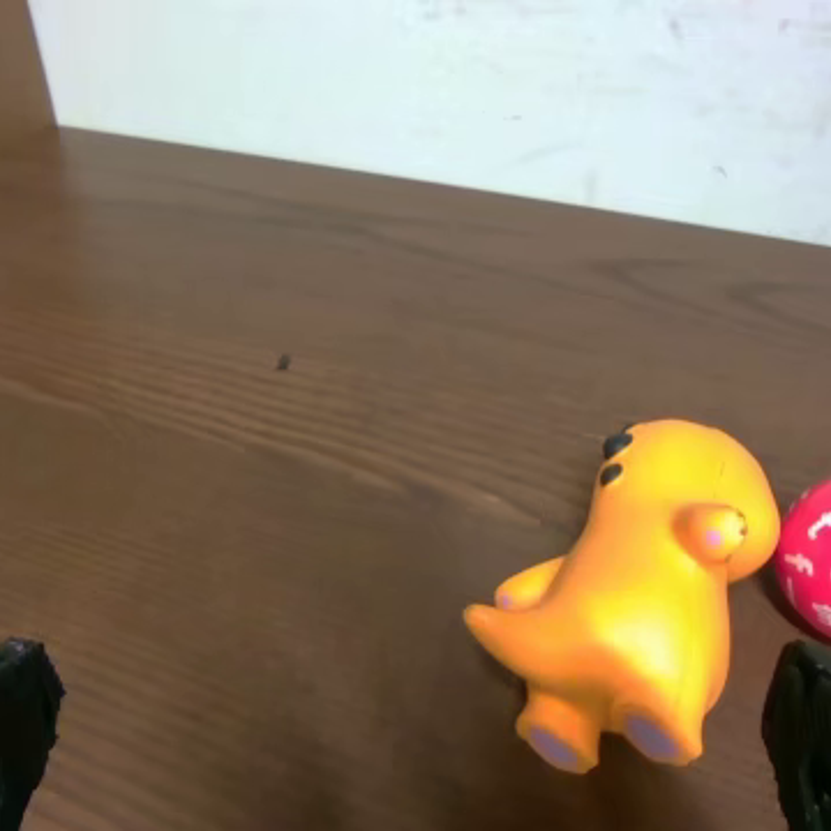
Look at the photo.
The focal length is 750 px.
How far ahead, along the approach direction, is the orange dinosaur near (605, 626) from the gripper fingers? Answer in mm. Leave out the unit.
92
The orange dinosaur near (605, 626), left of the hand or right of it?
right
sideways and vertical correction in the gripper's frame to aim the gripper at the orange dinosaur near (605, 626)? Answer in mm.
58 right, 73 down
